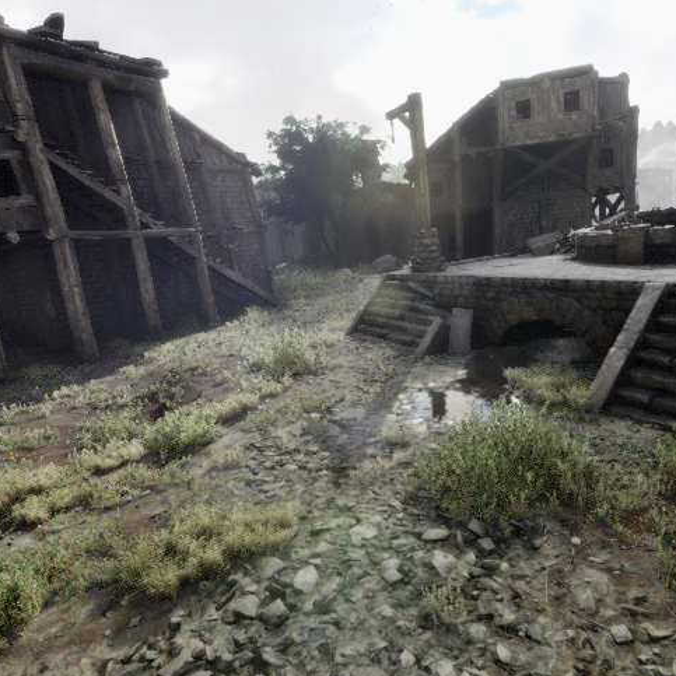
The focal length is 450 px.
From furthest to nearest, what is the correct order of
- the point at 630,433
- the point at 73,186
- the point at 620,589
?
the point at 73,186
the point at 630,433
the point at 620,589

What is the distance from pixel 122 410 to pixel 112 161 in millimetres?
9479

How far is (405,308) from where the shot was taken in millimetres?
11994

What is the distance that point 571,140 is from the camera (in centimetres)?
2333

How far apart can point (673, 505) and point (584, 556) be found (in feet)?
3.61

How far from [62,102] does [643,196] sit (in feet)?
241

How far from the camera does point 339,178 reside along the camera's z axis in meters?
33.8

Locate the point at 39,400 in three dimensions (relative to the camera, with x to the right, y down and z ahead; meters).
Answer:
(-7.43, 1.61, 11.83)

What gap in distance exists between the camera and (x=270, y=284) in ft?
68.6

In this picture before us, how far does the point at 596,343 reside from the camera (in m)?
7.65

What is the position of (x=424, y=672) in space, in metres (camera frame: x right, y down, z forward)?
(0.57, 2.20, 2.82)

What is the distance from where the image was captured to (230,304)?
21.6 meters

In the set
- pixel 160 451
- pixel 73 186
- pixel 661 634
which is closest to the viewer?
pixel 661 634

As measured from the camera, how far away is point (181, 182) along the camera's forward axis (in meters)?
17.5

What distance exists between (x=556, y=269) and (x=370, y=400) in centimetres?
602

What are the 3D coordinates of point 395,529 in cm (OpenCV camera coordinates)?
(57, 188, 428)

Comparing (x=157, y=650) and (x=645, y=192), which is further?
(x=645, y=192)

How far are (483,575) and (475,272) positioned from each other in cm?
958

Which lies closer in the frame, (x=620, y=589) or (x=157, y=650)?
(x=620, y=589)

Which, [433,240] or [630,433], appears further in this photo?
[433,240]

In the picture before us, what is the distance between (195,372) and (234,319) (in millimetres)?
6852

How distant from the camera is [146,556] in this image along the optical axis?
4169 mm

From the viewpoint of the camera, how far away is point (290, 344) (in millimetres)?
10732
